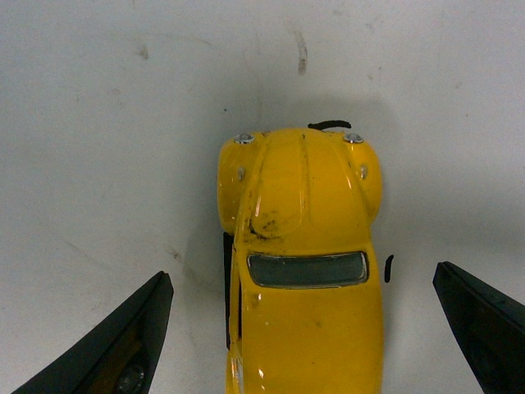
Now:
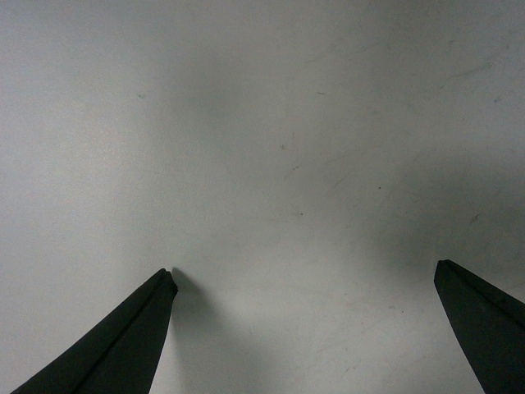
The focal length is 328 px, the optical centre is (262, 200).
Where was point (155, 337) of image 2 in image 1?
on the gripper
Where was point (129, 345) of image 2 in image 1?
on the gripper
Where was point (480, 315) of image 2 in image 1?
on the gripper
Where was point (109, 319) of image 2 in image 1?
on the gripper
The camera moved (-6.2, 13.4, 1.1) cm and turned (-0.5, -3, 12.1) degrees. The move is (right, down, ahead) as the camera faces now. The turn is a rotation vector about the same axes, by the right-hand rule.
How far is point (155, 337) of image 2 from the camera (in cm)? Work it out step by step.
In image 1: it moves with the camera, so can't triangulate
Estimated depth ~ 8.6 cm
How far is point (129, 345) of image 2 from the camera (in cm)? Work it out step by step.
In image 1: it moves with the camera, so can't triangulate
Estimated depth ~ 7.6 cm
